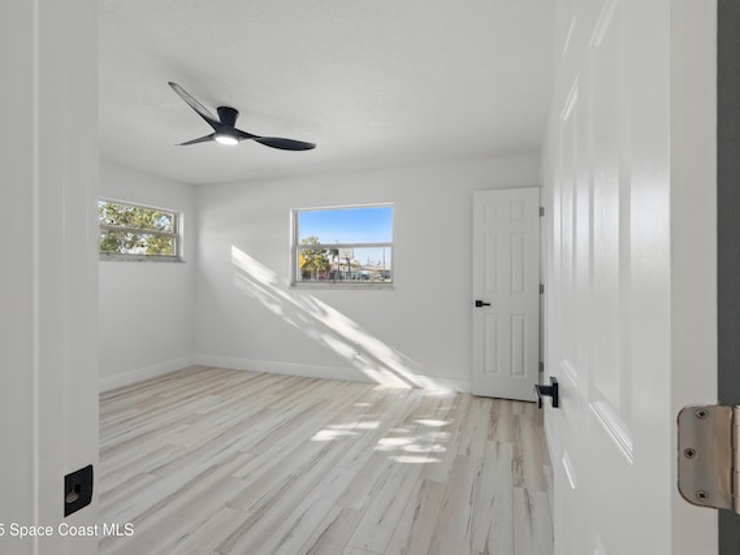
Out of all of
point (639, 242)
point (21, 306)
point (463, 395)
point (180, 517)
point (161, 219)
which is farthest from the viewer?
point (161, 219)

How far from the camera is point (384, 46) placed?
2.07 meters

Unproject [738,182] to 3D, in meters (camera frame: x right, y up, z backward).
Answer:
(0.30, 0.08, -0.31)

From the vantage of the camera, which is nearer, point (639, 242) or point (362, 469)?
point (639, 242)

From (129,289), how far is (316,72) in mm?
3399

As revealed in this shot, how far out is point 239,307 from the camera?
16.4ft

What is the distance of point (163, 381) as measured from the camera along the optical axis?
14.6 feet

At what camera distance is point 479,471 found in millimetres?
2412

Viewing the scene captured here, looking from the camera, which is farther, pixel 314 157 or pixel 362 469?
pixel 314 157

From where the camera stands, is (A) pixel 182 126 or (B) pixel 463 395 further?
(B) pixel 463 395

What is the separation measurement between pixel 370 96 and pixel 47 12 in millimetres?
2344

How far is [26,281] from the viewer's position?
0.51 meters

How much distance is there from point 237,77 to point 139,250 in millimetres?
2991

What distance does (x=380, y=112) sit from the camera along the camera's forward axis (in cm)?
290

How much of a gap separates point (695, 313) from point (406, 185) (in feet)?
13.5

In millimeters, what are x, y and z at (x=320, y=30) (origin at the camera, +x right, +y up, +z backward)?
(-246, 1235, -1949)

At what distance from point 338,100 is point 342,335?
2636 mm

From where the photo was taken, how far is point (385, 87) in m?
2.52

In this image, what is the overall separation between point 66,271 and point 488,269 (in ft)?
12.2

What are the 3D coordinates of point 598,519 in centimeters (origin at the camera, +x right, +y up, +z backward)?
(35, -37, -59)

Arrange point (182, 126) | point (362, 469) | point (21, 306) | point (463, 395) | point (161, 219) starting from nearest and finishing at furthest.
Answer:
point (21, 306), point (362, 469), point (182, 126), point (463, 395), point (161, 219)

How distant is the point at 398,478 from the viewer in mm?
2307

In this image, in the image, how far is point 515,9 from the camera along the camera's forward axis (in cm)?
179
